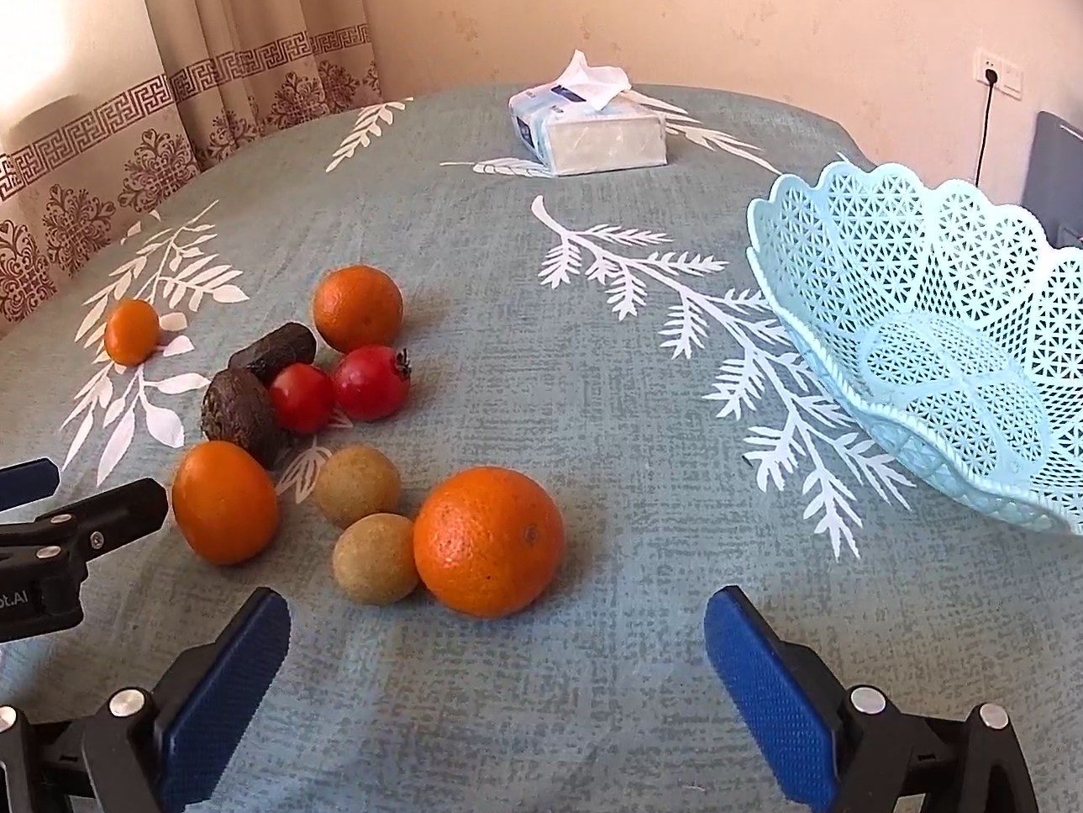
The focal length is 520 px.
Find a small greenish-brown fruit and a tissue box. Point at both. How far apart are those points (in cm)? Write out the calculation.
Small greenish-brown fruit: at (373, 556), depth ≈ 13.3 cm
Tissue box: at (574, 138), depth ≈ 30.9 cm
Offset across the image ≈ 25.9 cm
Depth offset = 30.9 − 13.3 = 17.6 cm
Total distance = √(offset across the image² + depth offset²) = √(25.9² + 17.6²) = 31.3 cm
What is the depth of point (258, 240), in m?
0.34
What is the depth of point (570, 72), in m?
0.35
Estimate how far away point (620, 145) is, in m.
0.31
